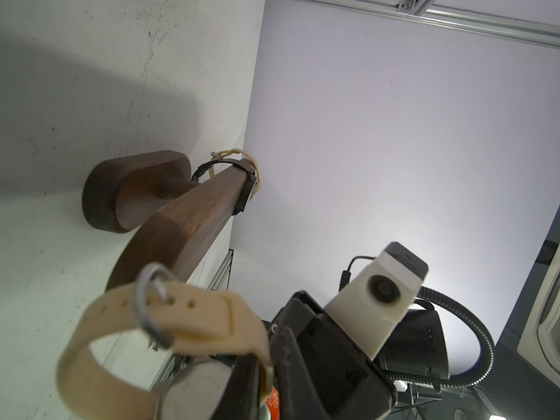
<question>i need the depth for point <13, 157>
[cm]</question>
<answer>10.5 cm</answer>
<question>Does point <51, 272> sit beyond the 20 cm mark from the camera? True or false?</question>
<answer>false</answer>
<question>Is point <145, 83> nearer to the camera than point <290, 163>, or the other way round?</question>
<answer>point <145, 83></answer>
